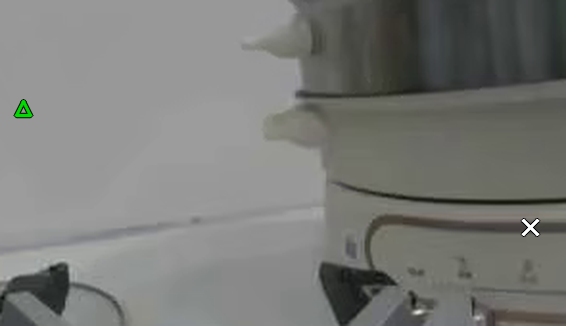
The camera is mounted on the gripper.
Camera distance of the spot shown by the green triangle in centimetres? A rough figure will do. 67
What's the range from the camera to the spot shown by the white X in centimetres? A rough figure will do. 34
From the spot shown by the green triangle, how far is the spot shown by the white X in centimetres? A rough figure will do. 54
